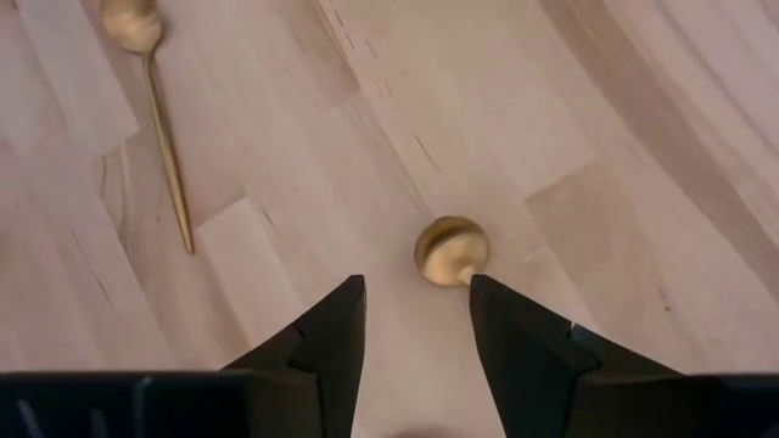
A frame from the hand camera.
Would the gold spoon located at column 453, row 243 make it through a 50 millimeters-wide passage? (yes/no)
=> yes
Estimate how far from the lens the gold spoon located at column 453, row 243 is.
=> 202 millimeters
